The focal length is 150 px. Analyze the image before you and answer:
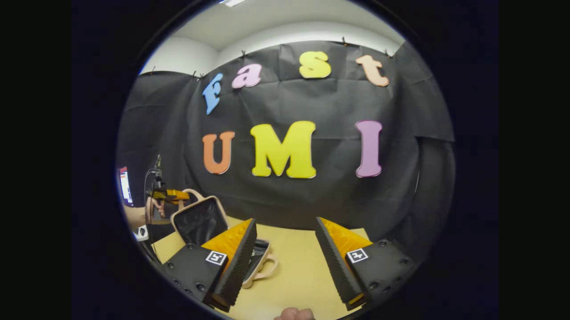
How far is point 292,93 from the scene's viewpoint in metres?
0.706

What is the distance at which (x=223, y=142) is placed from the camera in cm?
91.2

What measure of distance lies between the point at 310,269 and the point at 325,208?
39.9cm

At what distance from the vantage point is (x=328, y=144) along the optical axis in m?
0.703

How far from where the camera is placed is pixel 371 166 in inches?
25.79

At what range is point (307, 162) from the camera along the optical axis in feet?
2.477

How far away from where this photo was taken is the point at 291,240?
0.752 m

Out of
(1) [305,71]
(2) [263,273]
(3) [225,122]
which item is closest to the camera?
(2) [263,273]

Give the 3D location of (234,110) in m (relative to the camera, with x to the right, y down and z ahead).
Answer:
(-0.319, -0.481, 0.853)

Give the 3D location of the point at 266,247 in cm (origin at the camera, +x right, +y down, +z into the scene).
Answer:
(-7.9, 40.8, 61.8)

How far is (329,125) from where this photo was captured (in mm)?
681

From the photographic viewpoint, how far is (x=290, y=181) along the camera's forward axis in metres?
0.808

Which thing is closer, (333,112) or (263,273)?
(263,273)

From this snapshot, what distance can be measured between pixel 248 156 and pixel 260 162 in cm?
9.9

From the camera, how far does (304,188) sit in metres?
0.788

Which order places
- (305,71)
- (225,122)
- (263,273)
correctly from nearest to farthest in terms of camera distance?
(263,273), (305,71), (225,122)

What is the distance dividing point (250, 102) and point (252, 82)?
169 mm

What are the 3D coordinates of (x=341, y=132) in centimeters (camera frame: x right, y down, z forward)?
(29.7, -23.4, 67.1)

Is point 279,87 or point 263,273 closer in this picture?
point 263,273

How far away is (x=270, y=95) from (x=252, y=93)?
0.432 ft

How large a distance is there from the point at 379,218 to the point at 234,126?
3.718ft

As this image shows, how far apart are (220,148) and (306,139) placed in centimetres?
58.8
